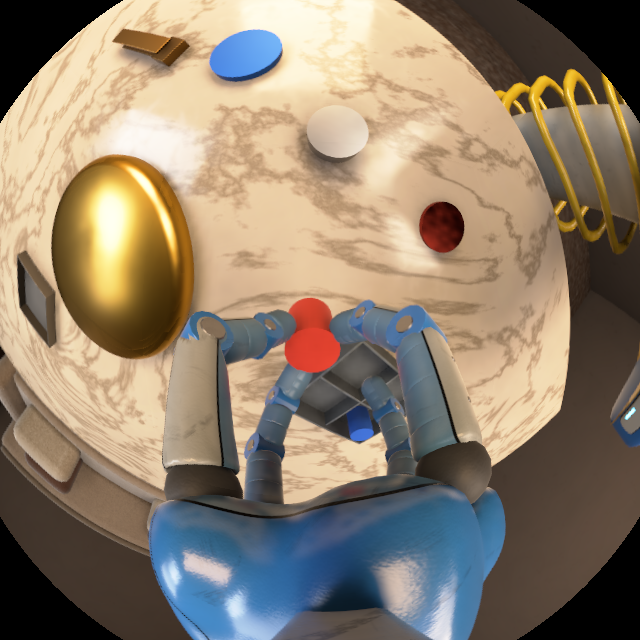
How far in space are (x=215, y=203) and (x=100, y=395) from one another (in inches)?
18.42

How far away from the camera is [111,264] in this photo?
161 millimetres

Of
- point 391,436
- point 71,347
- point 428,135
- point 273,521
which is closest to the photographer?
point 273,521

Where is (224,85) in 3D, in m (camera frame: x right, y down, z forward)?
(-0.087, -0.214, 0.112)

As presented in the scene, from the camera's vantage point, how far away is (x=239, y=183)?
0.165 meters

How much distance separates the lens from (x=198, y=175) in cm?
15.6

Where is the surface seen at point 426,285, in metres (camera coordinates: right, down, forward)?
(0.113, -0.037, 0.221)

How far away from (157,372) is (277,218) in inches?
10.62

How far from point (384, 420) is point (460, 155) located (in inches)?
9.83

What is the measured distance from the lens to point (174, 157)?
0.469 feet

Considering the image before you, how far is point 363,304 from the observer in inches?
4.32

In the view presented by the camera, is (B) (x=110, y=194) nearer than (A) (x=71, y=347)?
Yes

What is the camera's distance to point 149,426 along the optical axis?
335mm

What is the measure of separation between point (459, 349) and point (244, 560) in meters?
0.320

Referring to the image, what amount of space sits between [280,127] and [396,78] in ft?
0.409

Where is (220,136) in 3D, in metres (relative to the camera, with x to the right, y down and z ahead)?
(-0.088, -0.163, 0.140)

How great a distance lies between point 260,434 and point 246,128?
0.766ft

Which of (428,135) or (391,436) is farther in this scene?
(428,135)

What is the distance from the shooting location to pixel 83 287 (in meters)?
0.167

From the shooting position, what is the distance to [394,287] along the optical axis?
22.1 cm

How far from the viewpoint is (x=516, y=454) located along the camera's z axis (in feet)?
3.635

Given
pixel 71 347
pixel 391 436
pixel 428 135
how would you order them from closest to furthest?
pixel 391 436, pixel 428 135, pixel 71 347

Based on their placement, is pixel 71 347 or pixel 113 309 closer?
pixel 113 309
